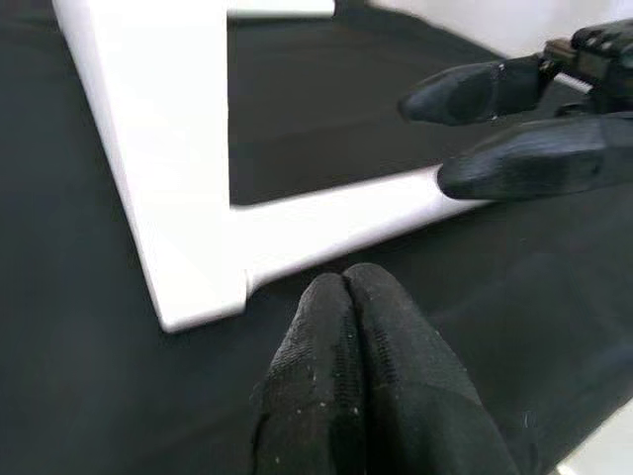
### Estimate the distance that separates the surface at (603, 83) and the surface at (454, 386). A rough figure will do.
7in

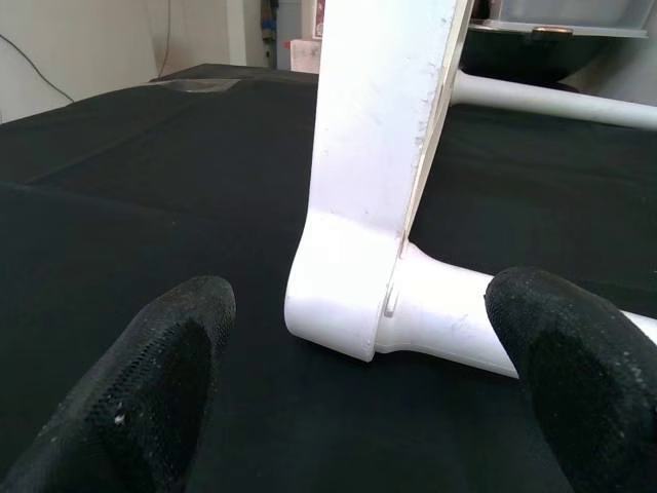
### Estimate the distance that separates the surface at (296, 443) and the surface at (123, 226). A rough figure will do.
9in

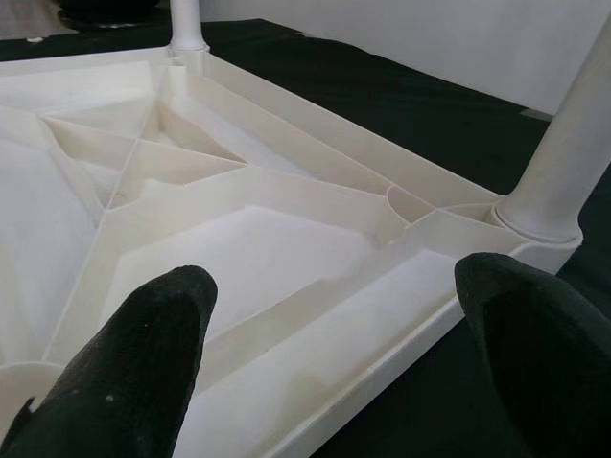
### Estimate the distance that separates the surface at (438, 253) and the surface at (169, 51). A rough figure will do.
15in

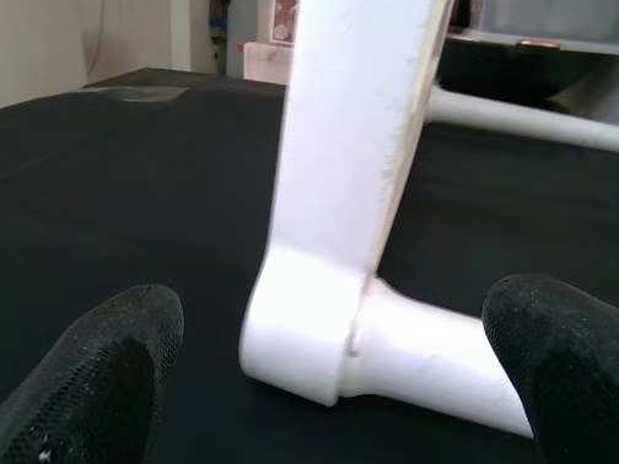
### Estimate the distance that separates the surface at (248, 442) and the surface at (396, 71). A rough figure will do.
6in

